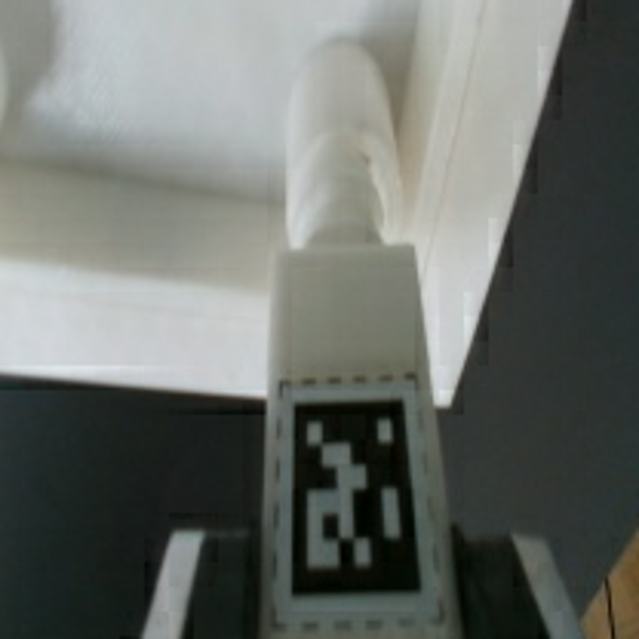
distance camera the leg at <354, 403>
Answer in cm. 7.8 cm
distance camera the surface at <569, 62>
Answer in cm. 15.1 cm
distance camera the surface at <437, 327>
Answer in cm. 15.5 cm
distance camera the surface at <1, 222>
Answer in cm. 14.1 cm
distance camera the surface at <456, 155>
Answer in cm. 12.8 cm
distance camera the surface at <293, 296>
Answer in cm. 8.4 cm
